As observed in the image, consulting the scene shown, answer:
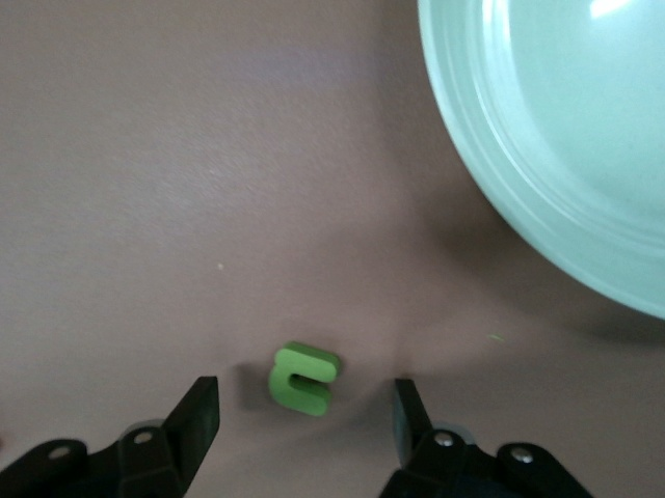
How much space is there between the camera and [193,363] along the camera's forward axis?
6.58 inches

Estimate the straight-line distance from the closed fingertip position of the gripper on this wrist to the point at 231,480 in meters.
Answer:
0.052

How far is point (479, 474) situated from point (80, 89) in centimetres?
19.4

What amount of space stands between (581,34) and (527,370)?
0.378 feet

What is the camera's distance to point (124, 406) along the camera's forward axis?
17.5 centimetres

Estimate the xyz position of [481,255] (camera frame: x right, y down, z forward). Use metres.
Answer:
(0.053, 0.002, 0.144)

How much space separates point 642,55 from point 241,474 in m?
0.213

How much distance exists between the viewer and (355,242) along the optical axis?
15.1 cm

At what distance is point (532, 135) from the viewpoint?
0.130 metres

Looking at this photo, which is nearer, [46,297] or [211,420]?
[211,420]

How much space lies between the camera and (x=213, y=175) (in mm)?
156

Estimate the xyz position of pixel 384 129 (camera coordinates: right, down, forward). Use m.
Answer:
(0.018, -0.044, 0.144)

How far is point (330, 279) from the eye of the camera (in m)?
0.154

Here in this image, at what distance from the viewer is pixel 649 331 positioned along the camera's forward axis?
139 mm

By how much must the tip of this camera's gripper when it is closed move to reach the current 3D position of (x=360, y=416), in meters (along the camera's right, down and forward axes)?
(0.021, 0.006, -0.004)

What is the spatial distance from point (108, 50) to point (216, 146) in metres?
0.058

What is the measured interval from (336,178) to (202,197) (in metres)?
0.054

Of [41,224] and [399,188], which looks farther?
[41,224]

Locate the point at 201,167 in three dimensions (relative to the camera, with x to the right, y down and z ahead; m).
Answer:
(-0.052, -0.032, 0.156)

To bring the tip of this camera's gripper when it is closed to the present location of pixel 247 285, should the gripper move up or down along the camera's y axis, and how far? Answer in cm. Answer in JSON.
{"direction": "up", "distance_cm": 4.6}

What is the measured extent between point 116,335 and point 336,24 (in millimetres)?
153

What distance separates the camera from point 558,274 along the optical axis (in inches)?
5.57

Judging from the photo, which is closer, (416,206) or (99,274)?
(416,206)

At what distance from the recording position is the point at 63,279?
171mm

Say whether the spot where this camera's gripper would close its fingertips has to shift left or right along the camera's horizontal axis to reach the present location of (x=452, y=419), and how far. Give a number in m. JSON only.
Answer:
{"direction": "right", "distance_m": 0.056}
